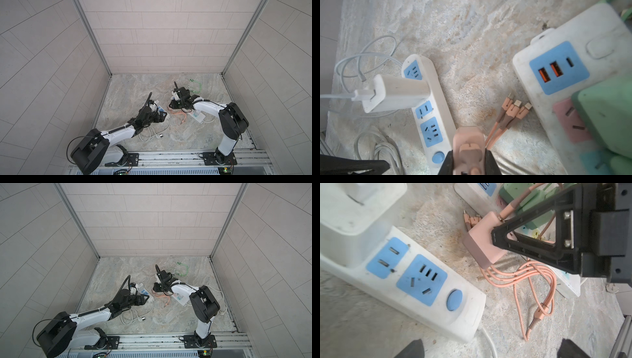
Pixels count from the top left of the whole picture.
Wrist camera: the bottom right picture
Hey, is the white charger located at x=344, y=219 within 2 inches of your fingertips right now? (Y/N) N
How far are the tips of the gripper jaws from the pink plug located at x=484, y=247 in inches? 3.7 inches
